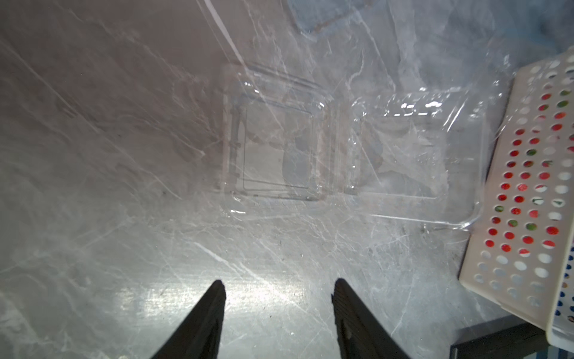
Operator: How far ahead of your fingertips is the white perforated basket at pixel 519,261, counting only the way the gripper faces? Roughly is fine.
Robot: 10 cm
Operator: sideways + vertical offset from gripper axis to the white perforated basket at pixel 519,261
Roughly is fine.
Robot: 27 cm to the right, 10 cm down
